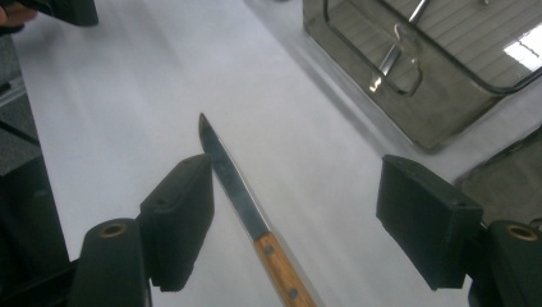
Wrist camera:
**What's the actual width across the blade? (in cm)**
1.4 centimeters

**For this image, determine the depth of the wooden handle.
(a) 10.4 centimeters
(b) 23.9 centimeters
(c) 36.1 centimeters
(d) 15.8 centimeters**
d

